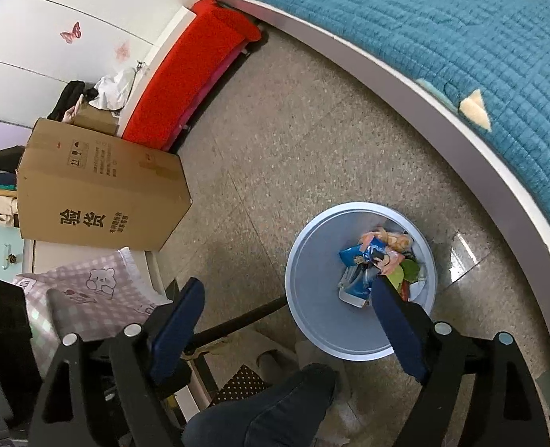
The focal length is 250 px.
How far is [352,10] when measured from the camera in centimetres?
20.0

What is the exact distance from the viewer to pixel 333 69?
27.20 inches

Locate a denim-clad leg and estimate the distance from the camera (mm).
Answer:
(270, 418), 255 mm

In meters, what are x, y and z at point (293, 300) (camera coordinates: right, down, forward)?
(0.031, 0.133, 0.406)

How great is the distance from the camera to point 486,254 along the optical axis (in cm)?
39.9

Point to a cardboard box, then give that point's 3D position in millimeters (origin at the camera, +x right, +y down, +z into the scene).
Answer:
(100, 191), at (-696, -118, 789)

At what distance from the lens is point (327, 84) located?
0.702 meters

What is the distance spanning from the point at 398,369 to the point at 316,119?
76.7 centimetres

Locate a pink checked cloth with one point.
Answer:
(100, 291)

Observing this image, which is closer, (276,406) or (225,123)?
(276,406)

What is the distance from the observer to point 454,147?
0.650ft

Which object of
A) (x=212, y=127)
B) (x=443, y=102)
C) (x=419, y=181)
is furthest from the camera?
(x=212, y=127)

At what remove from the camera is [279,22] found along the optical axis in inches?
15.90

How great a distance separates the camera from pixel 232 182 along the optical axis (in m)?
0.932

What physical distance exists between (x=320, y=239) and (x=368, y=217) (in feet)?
0.336

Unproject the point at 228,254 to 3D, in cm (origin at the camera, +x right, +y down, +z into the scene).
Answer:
(-17.3, 11.7, 90.6)

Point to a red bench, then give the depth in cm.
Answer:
(191, 75), 91.1 cm

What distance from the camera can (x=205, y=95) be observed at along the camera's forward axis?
1040 mm

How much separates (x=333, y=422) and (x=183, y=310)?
2.593 feet

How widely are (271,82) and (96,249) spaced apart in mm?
1147

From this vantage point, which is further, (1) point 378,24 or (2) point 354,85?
(2) point 354,85
